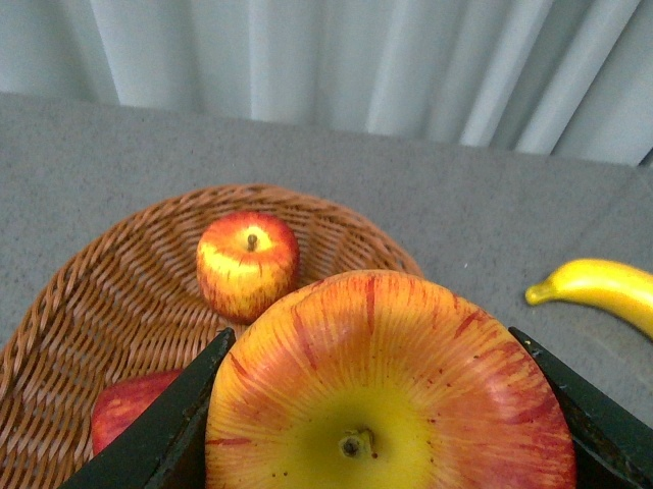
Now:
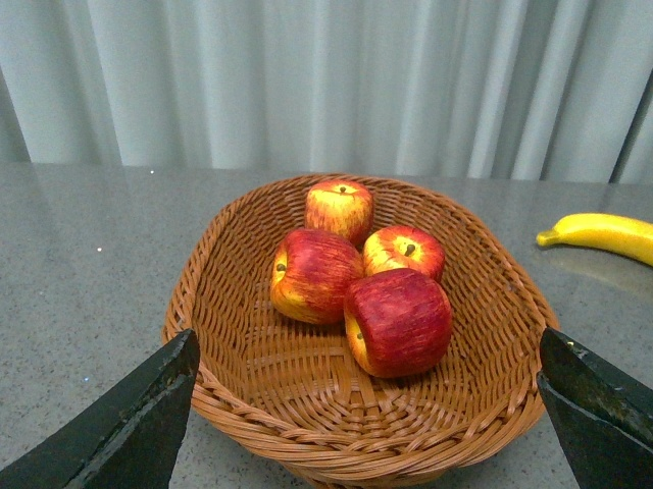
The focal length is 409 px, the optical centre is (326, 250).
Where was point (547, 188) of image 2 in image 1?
[559, 171]
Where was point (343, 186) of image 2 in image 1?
[253, 232]
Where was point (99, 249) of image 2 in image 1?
out of view
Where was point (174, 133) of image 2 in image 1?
[62, 47]
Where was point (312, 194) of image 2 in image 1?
[202, 250]
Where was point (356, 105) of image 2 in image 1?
[318, 30]
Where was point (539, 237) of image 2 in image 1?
[529, 294]
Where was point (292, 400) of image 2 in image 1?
out of view
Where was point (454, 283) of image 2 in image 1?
hidden
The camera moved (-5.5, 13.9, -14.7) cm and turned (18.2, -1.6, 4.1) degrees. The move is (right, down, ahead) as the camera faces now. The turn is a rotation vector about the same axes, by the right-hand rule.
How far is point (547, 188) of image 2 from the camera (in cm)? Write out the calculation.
In image 1: (559, 171)
Lens distortion: small
Corrected for the turn = (559, 171) rotated by (-18.2, 1.6, -4.1) degrees = (569, 285)
Shift in y = 285 - 188 = 97 px
Pixels from centre = 285 - 250 = 35 px
Depth = (focal length * move down - pixels from centre * move ahead) / shift = (409 * 13.9 - 35 * (-14.7)) / 97 = (5685.1 - (-514.5)) / 97 = 6199.6 / 97 = 63.9 cm
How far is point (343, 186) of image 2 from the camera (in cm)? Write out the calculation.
In image 1: (253, 232)
Lens distortion: small
Corrected for the turn = (253, 232) rotated by (-18.2, 1.6, -4.1) degrees = (266, 370)
Shift in y = 370 - 186 = 184 px
Pixels from centre = 370 - 250 = 120 px
Depth = (focal length * move down - pixels from centre * move ahead) / shift = (409 * 13.9 - 120 * (-14.7)) / 184 = (5685.1 - (-1764)) / 184 = 7449.1 / 184 = 40.5 cm
